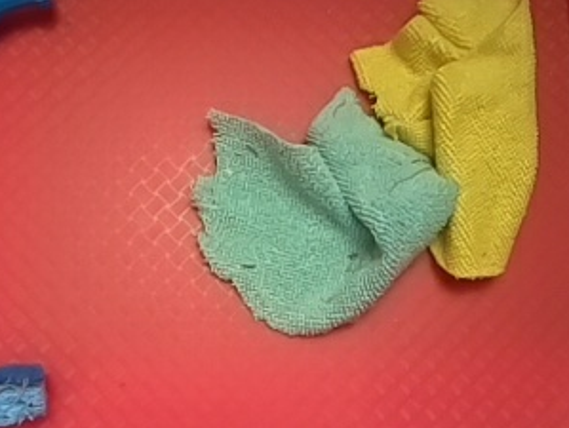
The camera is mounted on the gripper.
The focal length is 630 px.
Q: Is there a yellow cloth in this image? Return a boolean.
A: true
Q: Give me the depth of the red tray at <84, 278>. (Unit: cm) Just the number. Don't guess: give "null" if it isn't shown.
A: 27.7
